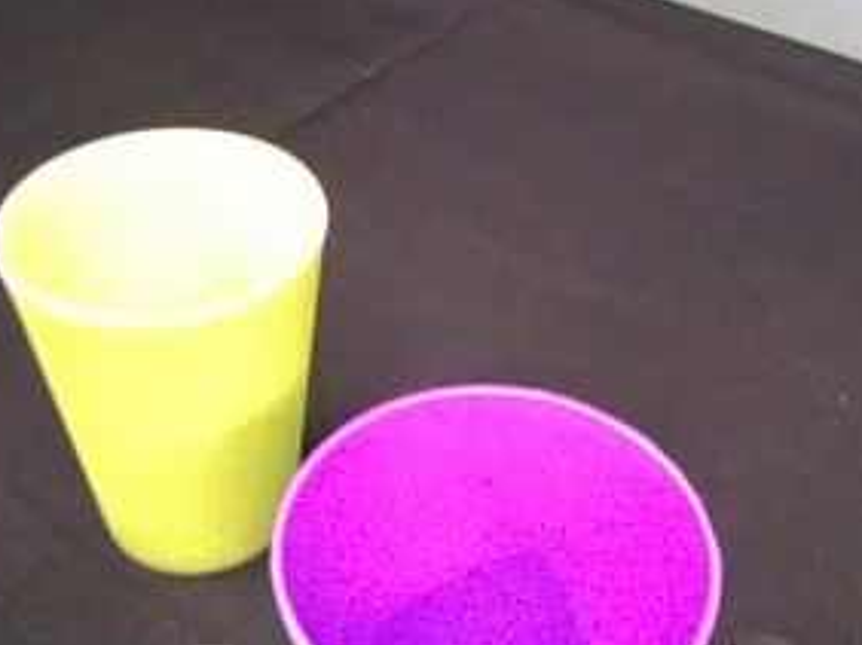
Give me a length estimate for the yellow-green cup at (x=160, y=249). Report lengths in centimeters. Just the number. 9.3
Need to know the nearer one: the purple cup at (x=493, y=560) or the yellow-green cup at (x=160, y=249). purple cup
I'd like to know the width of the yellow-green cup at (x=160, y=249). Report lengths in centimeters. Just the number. 5.3
